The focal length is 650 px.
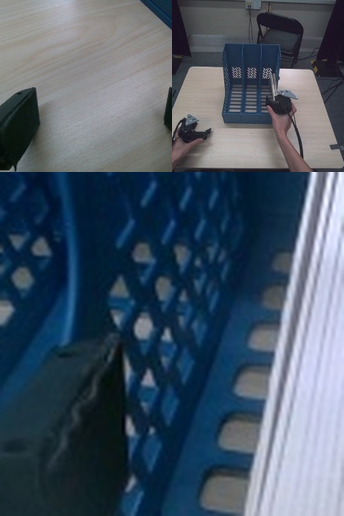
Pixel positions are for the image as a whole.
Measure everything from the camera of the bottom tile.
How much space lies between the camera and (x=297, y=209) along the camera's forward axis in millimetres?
294

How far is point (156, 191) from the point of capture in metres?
0.192

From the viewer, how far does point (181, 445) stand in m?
0.234

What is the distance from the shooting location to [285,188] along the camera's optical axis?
0.940ft

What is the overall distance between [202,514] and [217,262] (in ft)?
0.315

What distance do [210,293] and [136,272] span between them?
74mm

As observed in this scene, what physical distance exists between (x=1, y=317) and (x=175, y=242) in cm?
11.6

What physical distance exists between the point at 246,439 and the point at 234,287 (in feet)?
0.240

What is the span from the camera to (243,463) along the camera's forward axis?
0.742ft

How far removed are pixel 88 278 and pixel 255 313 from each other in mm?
128

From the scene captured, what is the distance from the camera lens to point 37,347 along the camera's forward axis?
288mm

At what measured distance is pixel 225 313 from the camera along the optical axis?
27.2 centimetres

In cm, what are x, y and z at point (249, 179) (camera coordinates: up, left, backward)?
(7.2, -3.5, -28.4)

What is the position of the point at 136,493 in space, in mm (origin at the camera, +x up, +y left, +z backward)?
(-46, 10, -205)

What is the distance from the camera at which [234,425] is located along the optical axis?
24.2 cm

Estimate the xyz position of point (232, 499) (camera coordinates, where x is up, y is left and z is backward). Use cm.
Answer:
(-5.3, -2.1, -22.2)

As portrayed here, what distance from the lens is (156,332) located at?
20.5 cm
